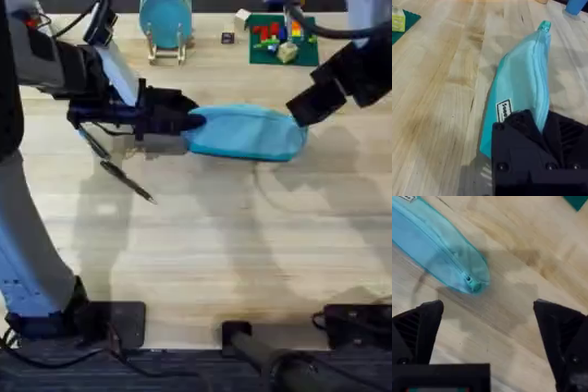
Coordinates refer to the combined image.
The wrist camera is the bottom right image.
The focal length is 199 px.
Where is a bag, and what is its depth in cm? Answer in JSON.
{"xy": [419, 240], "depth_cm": 27.3}
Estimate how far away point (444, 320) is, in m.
0.372
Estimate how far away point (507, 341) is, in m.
0.400
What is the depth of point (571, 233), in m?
0.381
